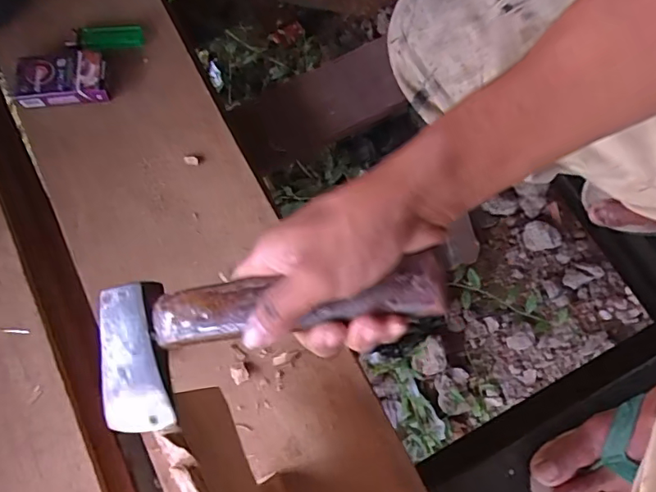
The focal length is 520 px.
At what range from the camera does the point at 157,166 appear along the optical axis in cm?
52.3

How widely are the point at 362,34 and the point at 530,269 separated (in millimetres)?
931

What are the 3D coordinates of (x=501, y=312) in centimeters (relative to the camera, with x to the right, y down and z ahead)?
(48.6, 18.5, 145.6)

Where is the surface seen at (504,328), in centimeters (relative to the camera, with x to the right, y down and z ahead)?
(49.2, 23.0, 144.6)

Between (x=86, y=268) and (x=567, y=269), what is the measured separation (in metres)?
1.334

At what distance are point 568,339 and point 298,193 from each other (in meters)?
0.832

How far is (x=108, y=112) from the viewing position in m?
0.537

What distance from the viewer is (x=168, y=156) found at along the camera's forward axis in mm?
527

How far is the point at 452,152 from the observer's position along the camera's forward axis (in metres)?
0.275

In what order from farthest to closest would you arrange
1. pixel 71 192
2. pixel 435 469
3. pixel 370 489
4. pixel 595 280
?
pixel 595 280 > pixel 435 469 > pixel 71 192 > pixel 370 489

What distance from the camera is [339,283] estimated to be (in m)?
0.272

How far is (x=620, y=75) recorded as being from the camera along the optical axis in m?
0.275

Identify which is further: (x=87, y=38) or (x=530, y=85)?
(x=87, y=38)

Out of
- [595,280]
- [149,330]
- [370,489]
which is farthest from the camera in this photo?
[595,280]

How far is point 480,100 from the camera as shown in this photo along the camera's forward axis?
284 millimetres

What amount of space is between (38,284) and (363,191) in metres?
0.359

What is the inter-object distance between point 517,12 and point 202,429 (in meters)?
0.382

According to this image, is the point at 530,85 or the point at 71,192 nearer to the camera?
the point at 530,85

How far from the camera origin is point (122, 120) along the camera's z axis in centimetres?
53.5

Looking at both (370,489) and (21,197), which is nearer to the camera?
(370,489)

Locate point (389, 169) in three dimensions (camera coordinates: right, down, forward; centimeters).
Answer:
(3.3, -4.1, 27.9)

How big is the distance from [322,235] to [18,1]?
50.9 centimetres

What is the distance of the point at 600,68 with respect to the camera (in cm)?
27.4
